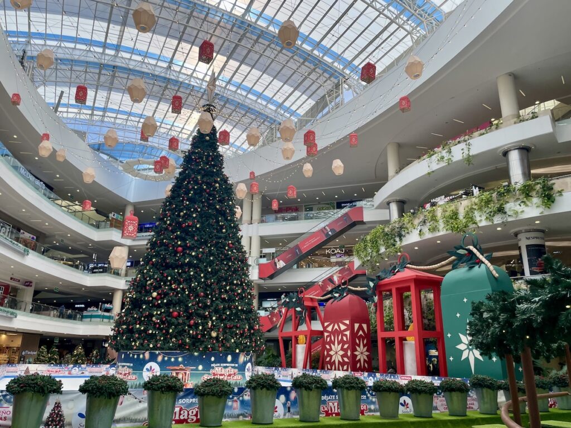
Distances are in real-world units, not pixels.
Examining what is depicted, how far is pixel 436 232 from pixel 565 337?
14.3 m

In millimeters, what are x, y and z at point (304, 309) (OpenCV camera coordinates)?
(656, 3340, 15195)

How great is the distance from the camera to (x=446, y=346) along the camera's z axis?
957cm

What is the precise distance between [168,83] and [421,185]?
18.5 meters

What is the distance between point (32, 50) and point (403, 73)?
842 inches

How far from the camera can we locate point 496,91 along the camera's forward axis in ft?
64.8

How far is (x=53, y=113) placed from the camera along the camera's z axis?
83.6 ft

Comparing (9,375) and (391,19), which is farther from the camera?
(391,19)

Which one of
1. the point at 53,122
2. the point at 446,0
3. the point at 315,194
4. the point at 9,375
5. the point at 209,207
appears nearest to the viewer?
the point at 209,207

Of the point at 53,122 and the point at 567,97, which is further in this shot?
the point at 53,122

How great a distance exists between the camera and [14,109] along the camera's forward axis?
2098 cm

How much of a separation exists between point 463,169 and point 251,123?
18.6 m

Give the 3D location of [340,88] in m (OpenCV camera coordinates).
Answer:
(3.42, -7.74, 26.64)

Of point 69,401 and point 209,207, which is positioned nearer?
point 69,401

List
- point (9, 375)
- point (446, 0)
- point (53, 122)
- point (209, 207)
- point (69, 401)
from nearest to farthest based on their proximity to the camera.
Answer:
point (69, 401) → point (209, 207) → point (9, 375) → point (446, 0) → point (53, 122)

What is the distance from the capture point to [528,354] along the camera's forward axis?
4648 mm

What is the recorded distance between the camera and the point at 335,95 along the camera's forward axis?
28438 millimetres

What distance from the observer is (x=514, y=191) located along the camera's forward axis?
1546 cm

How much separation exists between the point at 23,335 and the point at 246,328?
24840mm

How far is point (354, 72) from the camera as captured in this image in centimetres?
2667

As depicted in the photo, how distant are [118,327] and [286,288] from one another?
24.9 m

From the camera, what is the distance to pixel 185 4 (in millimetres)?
23422

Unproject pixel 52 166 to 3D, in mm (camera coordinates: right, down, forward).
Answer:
(-15364, -3110, 28547)
